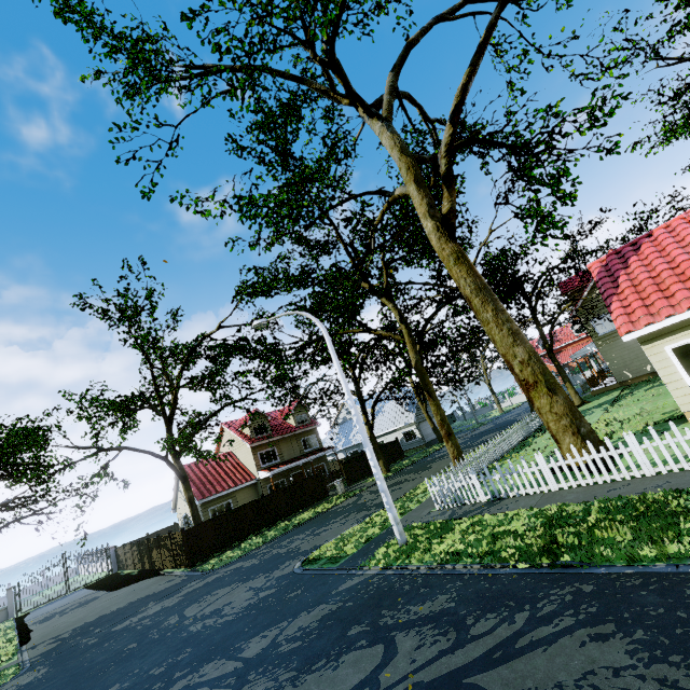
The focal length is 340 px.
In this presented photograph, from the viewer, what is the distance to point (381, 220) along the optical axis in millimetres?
21781

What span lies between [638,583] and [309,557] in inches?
427

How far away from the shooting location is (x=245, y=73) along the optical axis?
15586 mm

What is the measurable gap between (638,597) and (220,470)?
31264 millimetres

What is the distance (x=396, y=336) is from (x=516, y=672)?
60.7 ft

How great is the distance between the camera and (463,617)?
19.8 feet

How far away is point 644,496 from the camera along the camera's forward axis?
746cm

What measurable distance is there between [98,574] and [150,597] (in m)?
29.9

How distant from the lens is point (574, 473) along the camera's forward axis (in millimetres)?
10711

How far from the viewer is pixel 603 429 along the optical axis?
600 inches

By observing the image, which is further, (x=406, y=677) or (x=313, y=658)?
(x=313, y=658)

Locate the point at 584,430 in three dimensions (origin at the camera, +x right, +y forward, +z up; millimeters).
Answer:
(7485, 10766, -2675)

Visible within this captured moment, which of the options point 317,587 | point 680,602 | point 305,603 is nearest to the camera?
point 680,602

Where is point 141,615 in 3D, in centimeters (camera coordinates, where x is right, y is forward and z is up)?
(-845, 1435, -1123)

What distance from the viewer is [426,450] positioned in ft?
116

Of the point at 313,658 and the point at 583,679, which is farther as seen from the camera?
the point at 313,658

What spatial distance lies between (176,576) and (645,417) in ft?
82.4

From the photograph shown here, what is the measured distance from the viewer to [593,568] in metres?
6.03

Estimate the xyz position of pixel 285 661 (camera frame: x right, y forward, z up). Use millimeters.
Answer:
(-1173, 6762, -6202)

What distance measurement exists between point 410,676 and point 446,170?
47.8 ft

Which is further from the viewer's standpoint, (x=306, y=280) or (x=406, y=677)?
(x=306, y=280)

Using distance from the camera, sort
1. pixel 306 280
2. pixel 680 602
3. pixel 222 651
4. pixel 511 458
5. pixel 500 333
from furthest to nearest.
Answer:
1. pixel 306 280
2. pixel 511 458
3. pixel 500 333
4. pixel 222 651
5. pixel 680 602

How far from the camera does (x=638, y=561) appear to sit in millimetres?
5750
